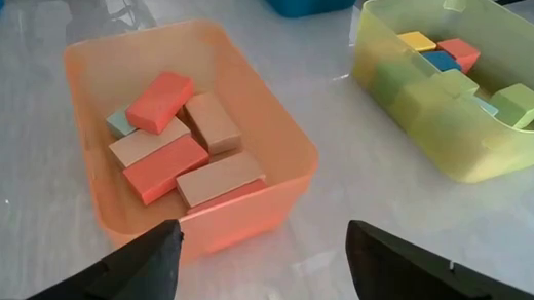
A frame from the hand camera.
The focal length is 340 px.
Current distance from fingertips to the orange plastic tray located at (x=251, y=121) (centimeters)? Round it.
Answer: approximately 17 cm
